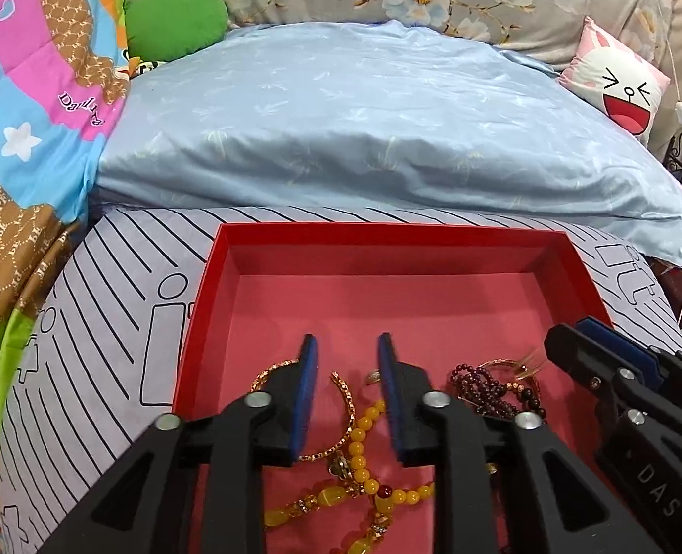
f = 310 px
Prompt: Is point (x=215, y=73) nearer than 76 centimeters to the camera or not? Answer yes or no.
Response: yes

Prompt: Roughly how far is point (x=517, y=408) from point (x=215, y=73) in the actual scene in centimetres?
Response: 61.9 centimeters

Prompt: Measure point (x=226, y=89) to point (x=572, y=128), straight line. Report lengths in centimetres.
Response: 58.6 centimeters

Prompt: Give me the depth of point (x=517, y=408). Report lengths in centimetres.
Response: 15.0 centimeters

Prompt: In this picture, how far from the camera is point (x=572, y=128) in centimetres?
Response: 38.0 centimeters

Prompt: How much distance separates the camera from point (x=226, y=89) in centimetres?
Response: 35.9 centimeters

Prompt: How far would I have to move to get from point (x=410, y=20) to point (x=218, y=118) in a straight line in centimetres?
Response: 85.9 centimeters

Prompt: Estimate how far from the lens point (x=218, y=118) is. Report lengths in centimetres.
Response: 29.6 centimeters

